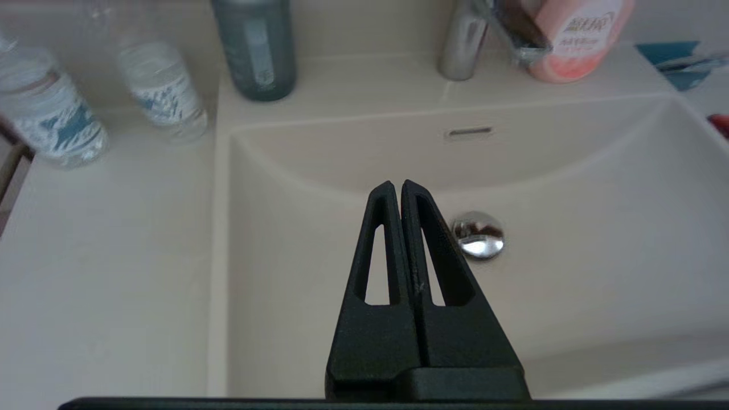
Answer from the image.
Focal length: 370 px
Please give distance of the chrome drain plug at (478, 235) from the basin at (598, 239). (Unit: m) Leave out the unit. 0.156
Please give distance of the surface at (7, 308) from the surface at (113, 254). (Unit: m) Leave out the unit. 0.096
Please give distance of the surface at (525, 199) from the surface at (330, 133). (Unit: m) Leave out the unit. 0.289
Please give distance of the surface at (719, 198) from the surface at (250, 85). (Unit: m) Leave out the unit. 0.561
By how much does the camera's distance to the chrome drain plug at (478, 235) exceed its distance to the surface at (113, 254) (m)? Leave out the unit. 0.098
From where the camera sits, does the basin at (598, 239) lie nearer than the surface at (7, 308)? Write 1 for yes and 0 for no. 0
How far is the surface at (250, 85) from me, looking through this camera (m)? Leave out the unit. 0.408
Where along the depth axis is the surface at (719, 198), counting from the camera (m)? Leave out the unit. 0.429
